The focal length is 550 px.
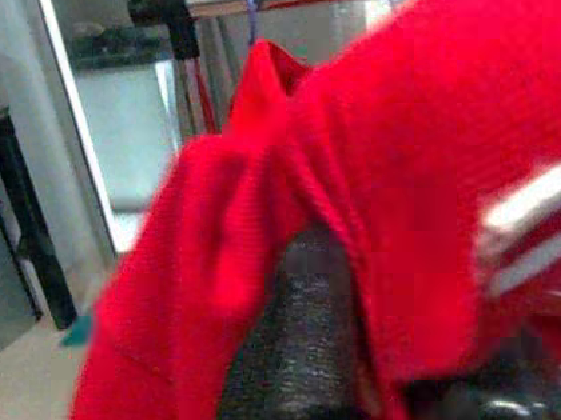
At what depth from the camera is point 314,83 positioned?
8.5cm

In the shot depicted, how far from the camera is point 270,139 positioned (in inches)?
3.71

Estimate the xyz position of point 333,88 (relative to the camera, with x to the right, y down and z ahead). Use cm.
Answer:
(0.8, -1.8, 8.0)

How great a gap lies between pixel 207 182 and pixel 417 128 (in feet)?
0.172

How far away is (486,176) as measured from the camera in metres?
0.059

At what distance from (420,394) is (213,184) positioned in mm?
58

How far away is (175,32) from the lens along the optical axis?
20.26 inches

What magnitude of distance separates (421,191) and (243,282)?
41mm

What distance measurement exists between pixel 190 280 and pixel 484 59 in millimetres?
68

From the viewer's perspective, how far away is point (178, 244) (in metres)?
0.111

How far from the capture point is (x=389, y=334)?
7.0 centimetres

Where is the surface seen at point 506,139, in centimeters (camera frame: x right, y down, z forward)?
(2.5, -0.8, 5.8)

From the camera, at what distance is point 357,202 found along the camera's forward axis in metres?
0.076

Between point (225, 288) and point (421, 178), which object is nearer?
point (421, 178)

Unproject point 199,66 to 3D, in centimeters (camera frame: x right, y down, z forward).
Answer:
(-7.6, -13.8, 52.6)

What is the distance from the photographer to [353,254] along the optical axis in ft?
0.244

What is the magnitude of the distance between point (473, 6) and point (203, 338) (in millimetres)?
73

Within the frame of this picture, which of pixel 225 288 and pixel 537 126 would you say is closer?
pixel 537 126

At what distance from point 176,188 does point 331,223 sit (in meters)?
0.050

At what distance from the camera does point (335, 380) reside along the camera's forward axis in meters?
0.060
